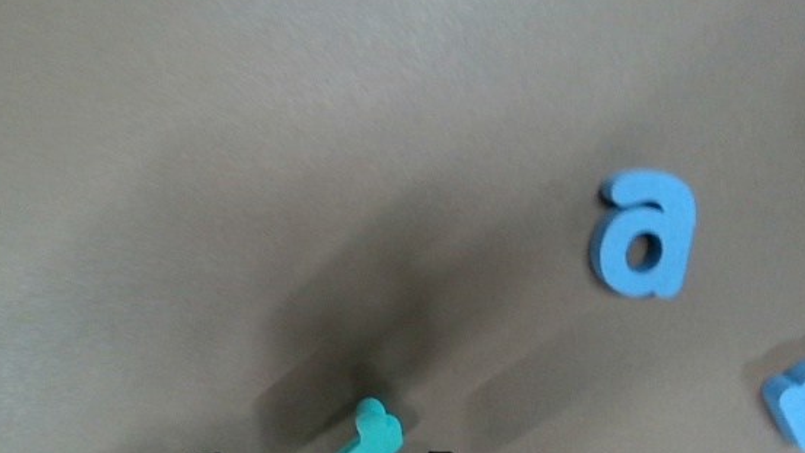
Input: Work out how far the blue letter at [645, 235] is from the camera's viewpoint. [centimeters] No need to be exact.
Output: 16 cm
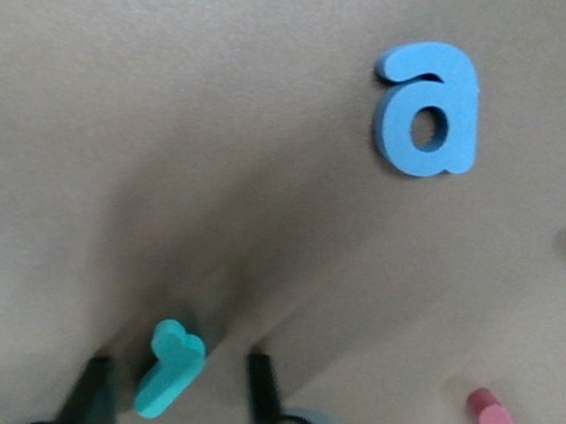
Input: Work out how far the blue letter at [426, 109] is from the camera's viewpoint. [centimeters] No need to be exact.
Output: 14 cm
